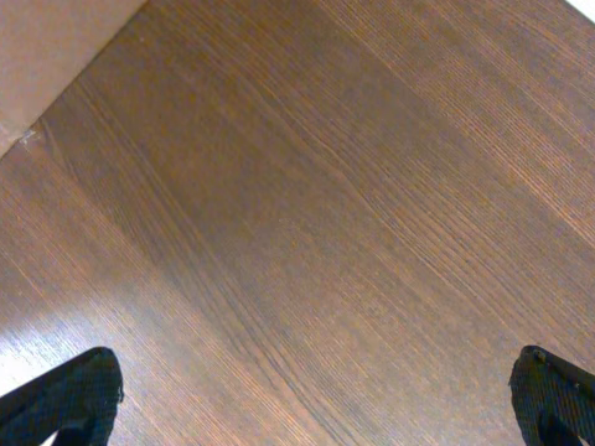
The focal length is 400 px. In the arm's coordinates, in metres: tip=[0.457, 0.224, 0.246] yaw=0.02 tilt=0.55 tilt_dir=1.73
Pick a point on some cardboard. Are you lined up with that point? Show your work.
Cardboard: pixel (10, 48)
Going straight down, the gripper lands at: (345, 289)
Gap right in the picture ≈ -0.278 m
Gap up in the picture ≈ 0.198 m
Picture right, in the arm's axes = (cos(yaw), sin(yaw)) = (cos(0.02), sin(0.02)) = (1.000, 0.020)
Picture up, in the arm's axes = (-sin(yaw), cos(yaw)) = (-0.020, 1.000)
Move = gap right × picture right + gap up × picture up = -0.278 × (1.000, 0.020) + 0.198 × (-0.020, 1.000) = (-0.282, 0.192) m
Goal = tip + move = (0.457, 0.224) + (-0.282, 0.192) = (0.175, 0.416) m
Length of the move = √((-0.282)² + 0.192²) = 0.341 m
Lined up (within 0.02 m)? 0.341 ≥ 0.02, so no
